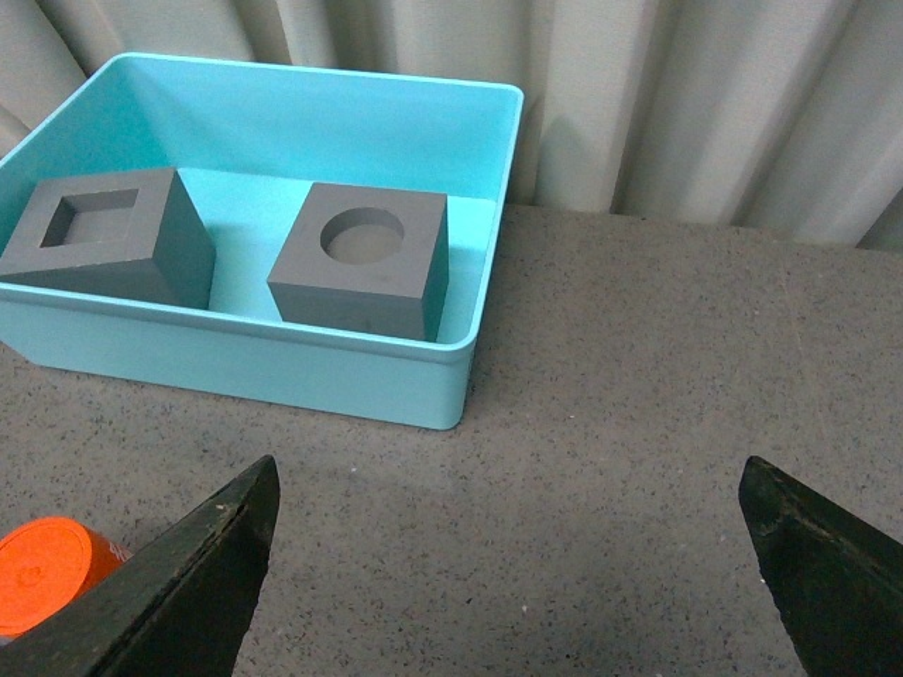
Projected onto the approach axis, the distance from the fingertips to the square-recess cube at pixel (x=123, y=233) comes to 10 inches.
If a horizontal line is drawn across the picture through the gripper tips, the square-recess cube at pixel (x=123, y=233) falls above it.
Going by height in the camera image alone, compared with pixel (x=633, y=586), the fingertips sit higher.
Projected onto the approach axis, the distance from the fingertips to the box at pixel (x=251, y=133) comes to 16 inches.
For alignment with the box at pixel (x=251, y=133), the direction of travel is left.
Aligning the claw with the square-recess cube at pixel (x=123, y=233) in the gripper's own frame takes 9 inches left and 2 inches down.
